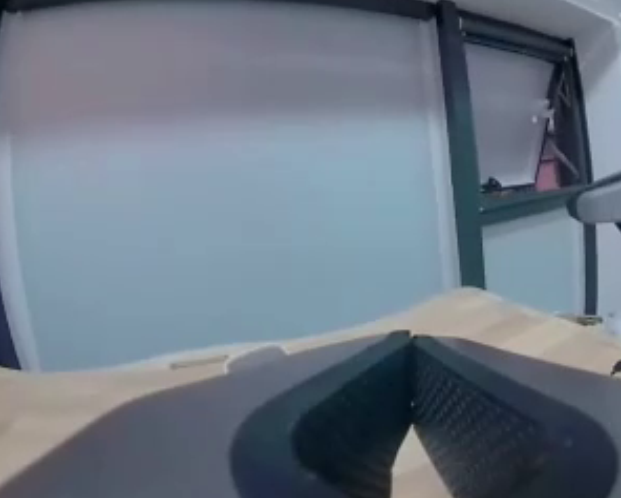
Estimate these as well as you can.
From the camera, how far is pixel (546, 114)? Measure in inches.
54.0 inches

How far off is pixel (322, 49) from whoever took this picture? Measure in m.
1.009 meters

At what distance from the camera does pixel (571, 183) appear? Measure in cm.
138.2 centimeters

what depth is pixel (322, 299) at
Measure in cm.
115.9 centimeters

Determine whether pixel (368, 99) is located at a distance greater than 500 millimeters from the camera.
yes

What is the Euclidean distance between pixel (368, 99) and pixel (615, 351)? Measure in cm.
107.1 centimeters

